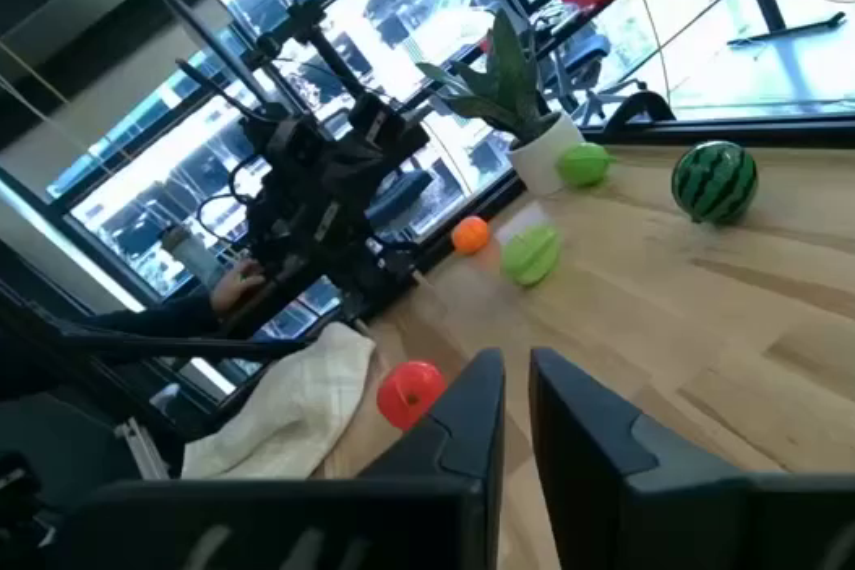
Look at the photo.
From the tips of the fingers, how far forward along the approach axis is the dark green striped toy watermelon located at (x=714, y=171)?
Roughly 31 cm
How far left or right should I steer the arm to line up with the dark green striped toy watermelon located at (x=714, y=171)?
Right 18 cm
